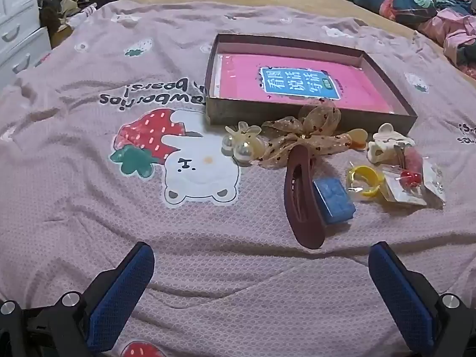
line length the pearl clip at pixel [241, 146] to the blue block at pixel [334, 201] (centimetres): 11.2
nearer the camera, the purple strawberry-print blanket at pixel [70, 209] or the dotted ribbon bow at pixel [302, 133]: purple strawberry-print blanket
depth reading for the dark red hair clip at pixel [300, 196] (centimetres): 24.5
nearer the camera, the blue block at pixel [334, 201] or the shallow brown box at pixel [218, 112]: blue block
